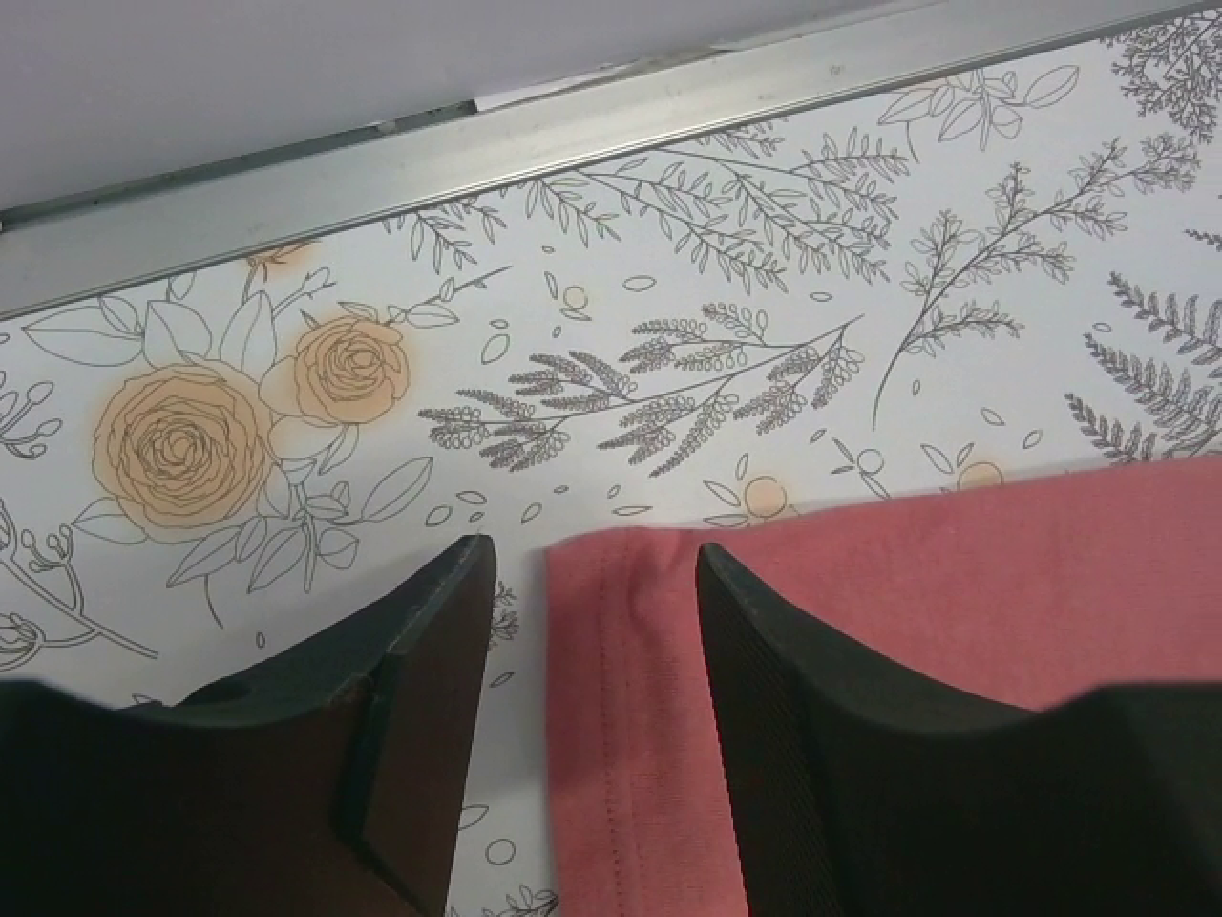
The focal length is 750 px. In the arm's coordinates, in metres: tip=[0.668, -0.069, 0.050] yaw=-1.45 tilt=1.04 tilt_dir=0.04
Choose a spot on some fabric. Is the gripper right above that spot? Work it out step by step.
Fabric: pixel (1041, 591)
Spot straight below the gripper: (574, 560)
Error right in the picture ~ 0.118 m
Error up in the picture ~ -0.007 m
Picture right, in the arm's axes = (cos(yaw), sin(yaw)) = (cos(-1.45), sin(-1.45)) = (0.121, -0.993)
Picture up, in the arm's axes = (-sin(yaw), cos(yaw)) = (0.993, 0.121)
Move = error right * picture right + error up * picture up = 0.118 * (0.121, -0.993) + (-0.007) * (0.993, 0.121) = (0.007, -0.118) m
Target = tip + move = (0.668, -0.069) + (0.007, -0.118) = (0.675, -0.187) m
Length of the move = sqrt(0.007**2 + (-0.118)**2) = 0.118 m
Lined up (within 0.02 m)? 0.118 >= 0.02, so no
